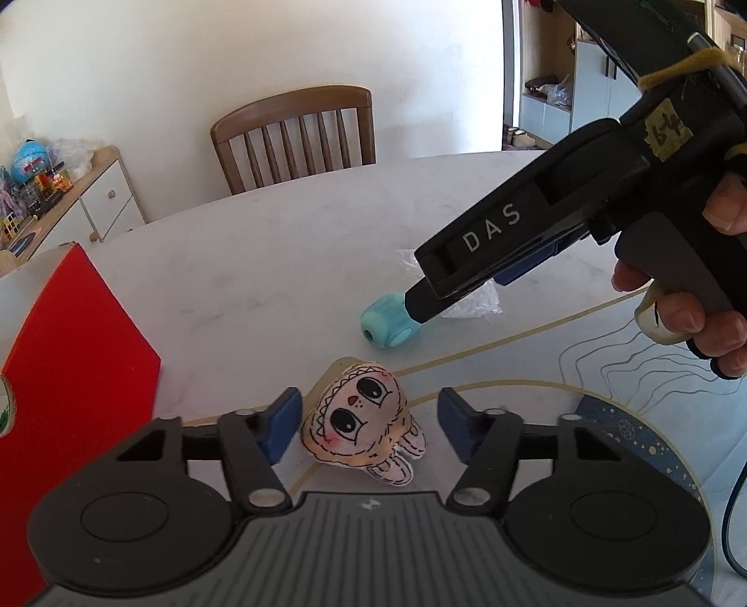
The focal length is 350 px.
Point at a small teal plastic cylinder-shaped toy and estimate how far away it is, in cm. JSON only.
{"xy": [385, 325], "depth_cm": 19.9}
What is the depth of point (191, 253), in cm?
31.6
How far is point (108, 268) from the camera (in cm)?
32.9
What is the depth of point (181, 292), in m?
0.276
